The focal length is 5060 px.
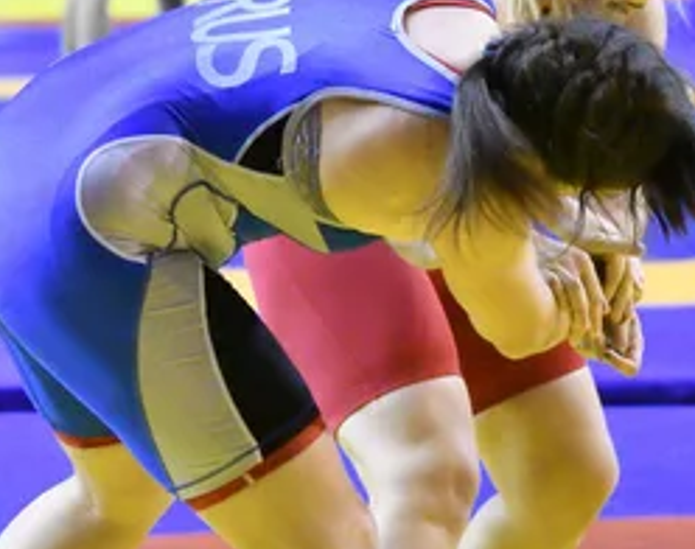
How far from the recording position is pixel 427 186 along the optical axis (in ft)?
15.1

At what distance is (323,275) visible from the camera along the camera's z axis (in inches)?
226

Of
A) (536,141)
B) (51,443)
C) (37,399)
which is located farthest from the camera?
(51,443)

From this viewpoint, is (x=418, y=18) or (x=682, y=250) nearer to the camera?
(x=418, y=18)

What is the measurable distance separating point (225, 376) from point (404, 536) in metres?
0.72

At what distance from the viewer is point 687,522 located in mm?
8001

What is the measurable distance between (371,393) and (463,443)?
118 millimetres

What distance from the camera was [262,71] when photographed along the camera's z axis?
188 inches

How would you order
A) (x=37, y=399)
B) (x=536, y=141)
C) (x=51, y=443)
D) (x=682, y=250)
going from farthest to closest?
(x=682, y=250), (x=51, y=443), (x=37, y=399), (x=536, y=141)

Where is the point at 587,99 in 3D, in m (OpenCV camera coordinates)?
(0.21, -0.15, 4.42)

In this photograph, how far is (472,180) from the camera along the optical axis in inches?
174

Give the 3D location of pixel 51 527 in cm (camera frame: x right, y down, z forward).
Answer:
(-32, 27, 541)

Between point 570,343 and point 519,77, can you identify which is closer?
point 519,77

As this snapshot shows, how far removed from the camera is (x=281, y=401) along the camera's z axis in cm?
487

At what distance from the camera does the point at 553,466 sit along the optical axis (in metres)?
5.97

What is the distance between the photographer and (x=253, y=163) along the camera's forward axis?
4.80 m

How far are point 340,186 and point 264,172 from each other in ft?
0.45

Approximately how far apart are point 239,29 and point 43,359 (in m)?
0.39

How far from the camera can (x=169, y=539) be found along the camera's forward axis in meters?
7.90

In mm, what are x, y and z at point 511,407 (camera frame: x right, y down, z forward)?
(194, 158, 5993)

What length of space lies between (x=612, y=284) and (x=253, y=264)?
50cm

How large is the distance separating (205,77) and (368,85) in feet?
0.83

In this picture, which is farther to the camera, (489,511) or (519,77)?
(489,511)
